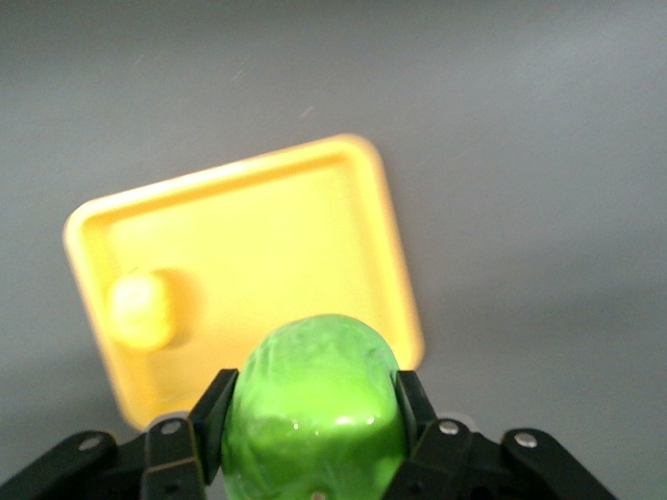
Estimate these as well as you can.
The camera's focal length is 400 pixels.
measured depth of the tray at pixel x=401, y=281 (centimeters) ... 42.4
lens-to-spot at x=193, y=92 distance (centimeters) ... 42.0
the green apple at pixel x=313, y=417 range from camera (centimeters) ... 12.0
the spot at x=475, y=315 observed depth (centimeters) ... 44.9
